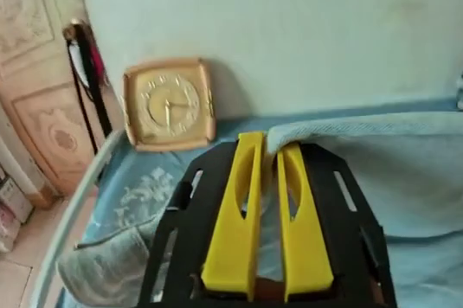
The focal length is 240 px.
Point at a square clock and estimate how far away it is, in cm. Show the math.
Pixel: (170, 105)
Edge pixels: (164, 59), (173, 151)
Span in the image = sqrt((173 - 164)^2 + (151 - 59)^2) = 92 px
True span ≈ 44.0 cm
Depth = focal length * true span / span in the image = 240 * 44.0 / 92 = 114.8 cm
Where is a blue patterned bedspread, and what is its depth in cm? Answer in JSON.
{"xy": [132, 194], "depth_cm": 92.4}
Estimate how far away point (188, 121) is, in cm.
113.9
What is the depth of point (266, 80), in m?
1.209
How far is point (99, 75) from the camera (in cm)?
110.2
